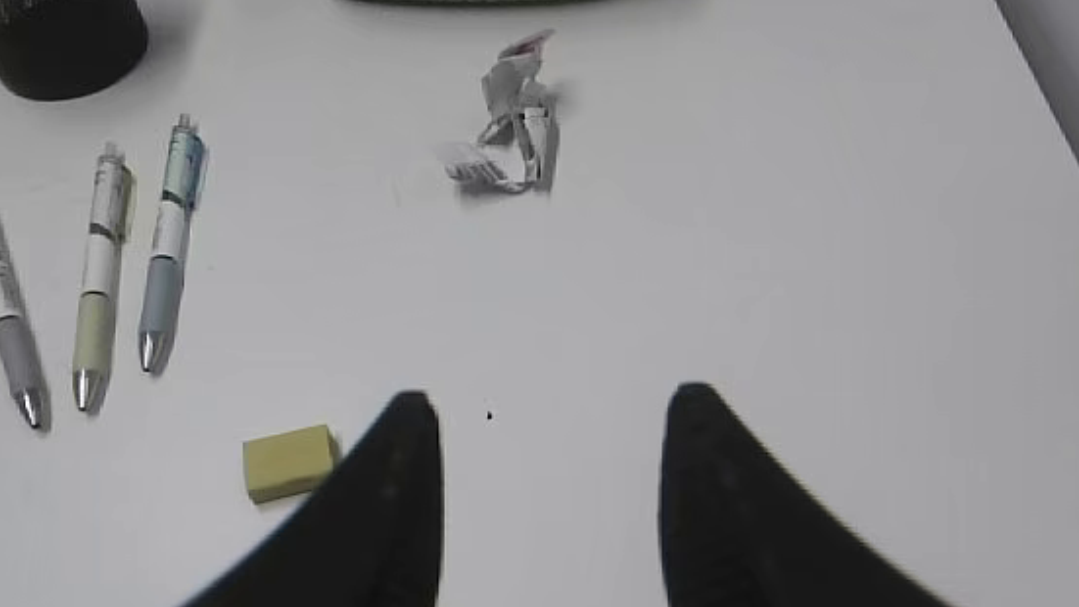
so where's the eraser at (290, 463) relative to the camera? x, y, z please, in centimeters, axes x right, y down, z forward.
(-10.1, 7.3, 35.3)
